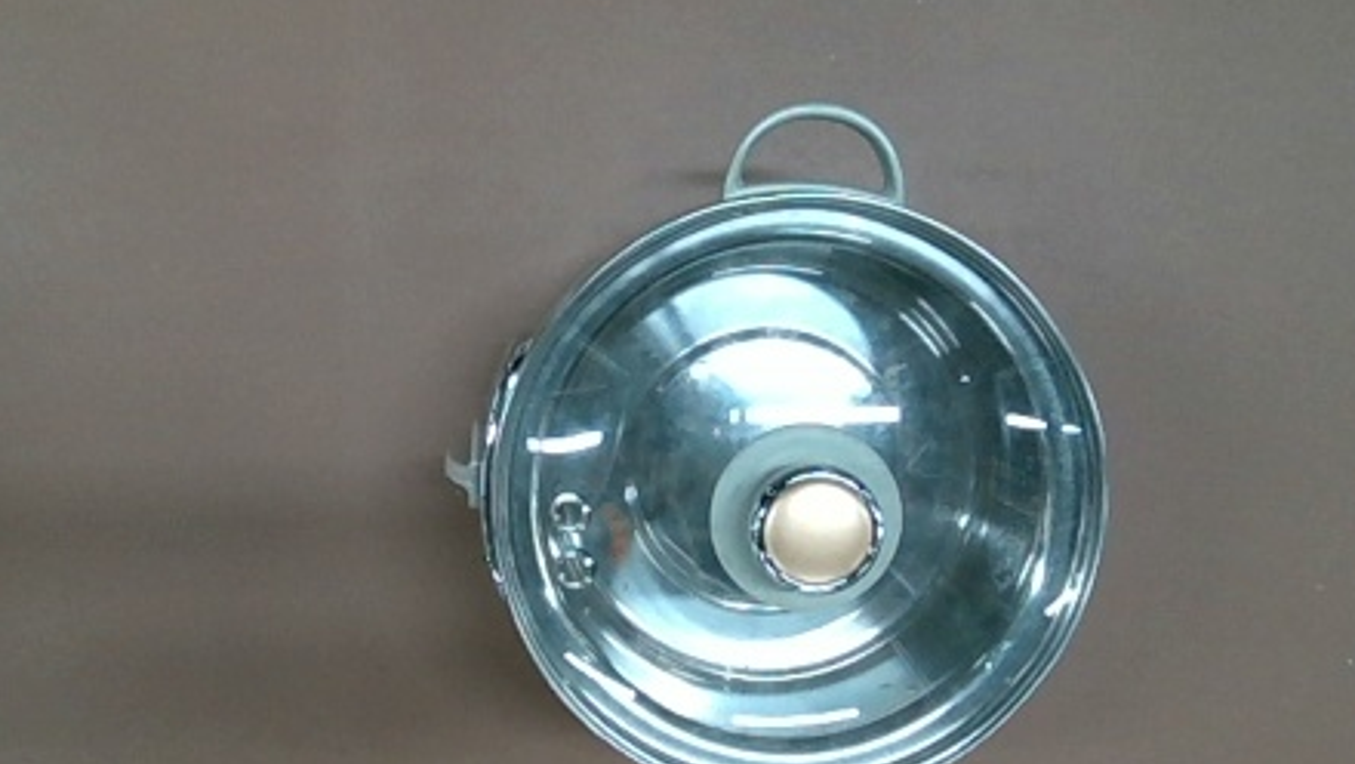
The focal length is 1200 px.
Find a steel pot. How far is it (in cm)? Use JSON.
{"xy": [780, 479], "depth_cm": 43.1}
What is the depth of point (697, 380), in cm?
57.6
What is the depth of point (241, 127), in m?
0.581
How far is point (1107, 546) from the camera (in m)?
0.603
